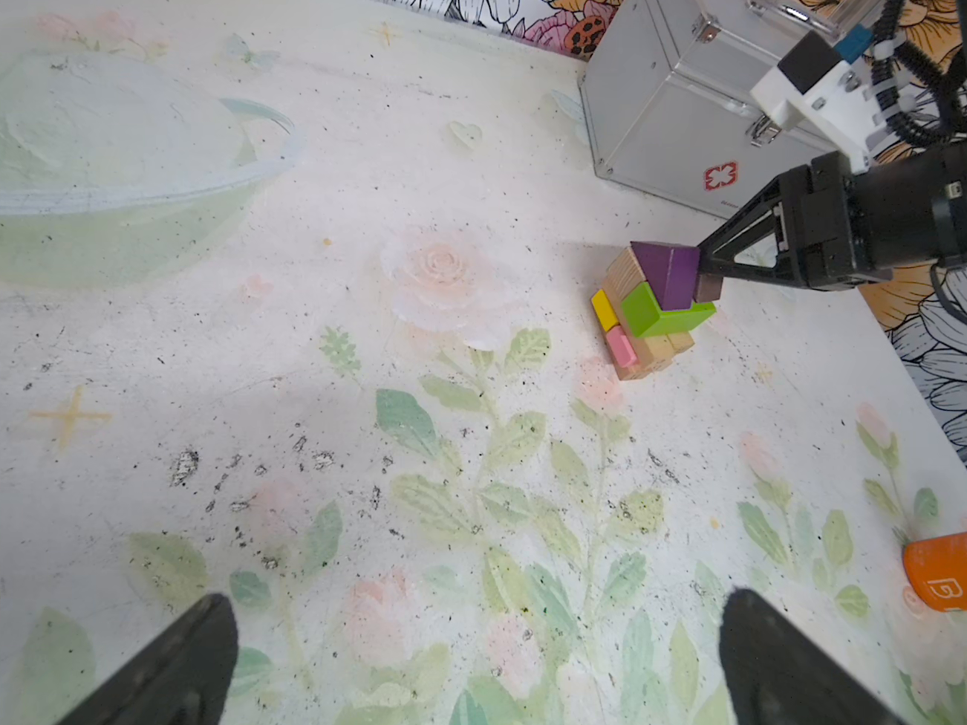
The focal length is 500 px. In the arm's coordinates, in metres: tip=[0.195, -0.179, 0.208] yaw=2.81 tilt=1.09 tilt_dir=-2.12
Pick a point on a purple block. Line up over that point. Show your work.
Purple block: at (665, 260)
Going straight down, the gripper lands at: (326, 669)
Offset right in the image ≈ 0.181 m
Offset up in the image ≈ 0.225 m
Image right, in the arm's axes = (cos(yaw), sin(yaw)) = (cos(2.81), sin(2.81)) = (-0.946, 0.326)
Image up, in the arm's axes = (-sin(yaw), cos(yaw)) = (-0.326, -0.946)
Move = offset right × image right + offset up × image up = 0.181 × (-0.946, 0.326) + 0.225 × (-0.326, -0.946) = (-0.245, -0.154) m
New position = tip + move = (0.195, -0.179) + (-0.245, -0.154) = (-0.050, -0.333) m
Length of the move = √((-0.245)² + (-0.154)²) = 0.289 m
Lined up to begin with (within 0.02 m)? 0.289 ≥ 0.02, so no
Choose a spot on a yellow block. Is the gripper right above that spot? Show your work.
Yellow block: at (606, 316)
Going straight down, the gripper lands at: (326, 669)
Offset right in the image ≈ 0.180 m
Offset up in the image ≈ 0.228 m
Image right, in the arm's axes = (cos(yaw), sin(yaw)) = (cos(2.81), sin(2.81)) = (-0.946, 0.326)
Image up, in the arm's axes = (-sin(yaw), cos(yaw)) = (-0.326, -0.946)
Move = offset right × image right + offset up × image up = 0.180 × (-0.946, 0.326) + 0.228 × (-0.326, -0.946) = (-0.245, -0.157) m
New position = tip + move = (0.195, -0.179) + (-0.245, -0.157) = (-0.050, -0.336) m
Length of the move = √((-0.245)² + (-0.157)²) = 0.291 m
Lined up (within 0.02 m)? 0.291 ≥ 0.02, so no
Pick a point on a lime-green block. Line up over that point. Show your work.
Lime-green block: at (650, 322)
Going straight down, the gripper lands at: (326, 669)
Offset right in the image ≈ 0.186 m
Offset up in the image ≈ 0.197 m
Image right, in the arm's axes = (cos(yaw), sin(yaw)) = (cos(2.81), sin(2.81)) = (-0.946, 0.326)
Image up, in the arm's axes = (-sin(yaw), cos(yaw)) = (-0.326, -0.946)
Move = offset right × image right + offset up × image up = 0.186 × (-0.946, 0.326) + 0.197 × (-0.326, -0.946) = (-0.240, -0.126) m
New position = tip + move = (0.195, -0.179) + (-0.240, -0.126) = (-0.045, -0.305) m
Length of the move = √((-0.240)² + (-0.126)²) = 0.271 m
Lined up to begin with (within 0.02 m)? 0.271 ≥ 0.02, so no
